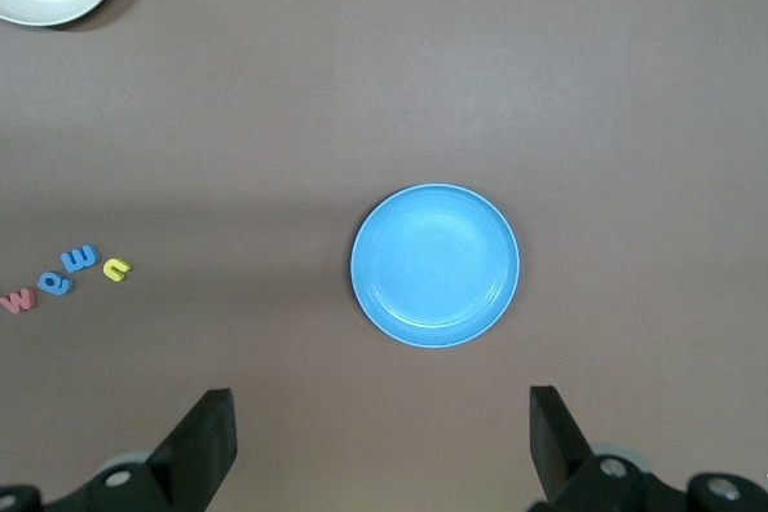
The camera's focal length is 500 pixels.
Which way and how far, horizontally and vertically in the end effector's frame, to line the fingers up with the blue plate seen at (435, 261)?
Right 3.7 centimeters, down 5.0 centimeters

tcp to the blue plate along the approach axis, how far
43.5 centimeters

